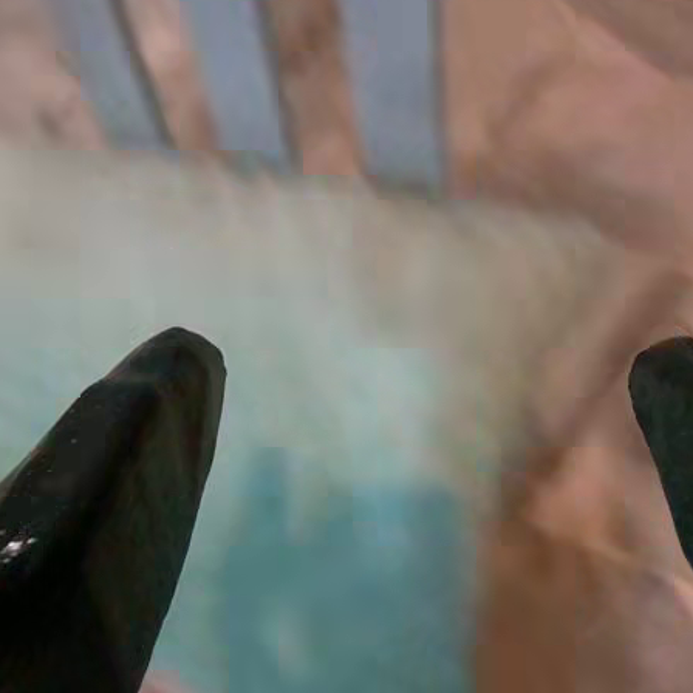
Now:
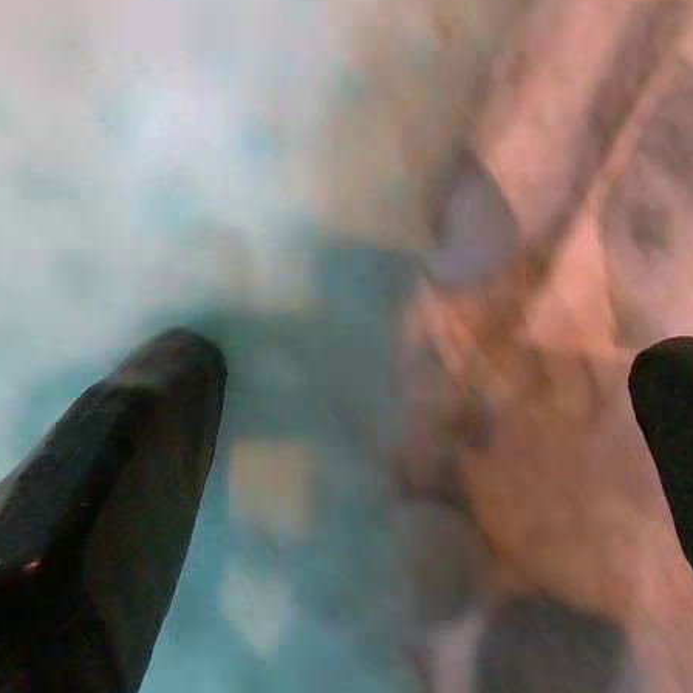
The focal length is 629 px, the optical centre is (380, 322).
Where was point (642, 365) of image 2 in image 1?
on the gripper
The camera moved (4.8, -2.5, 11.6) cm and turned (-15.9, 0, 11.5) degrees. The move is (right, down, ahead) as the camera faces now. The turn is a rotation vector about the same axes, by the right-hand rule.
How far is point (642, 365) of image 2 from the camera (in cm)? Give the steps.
In image 1: it moves with the camera, so can't triangulate
Depth ≈ 10.6 cm
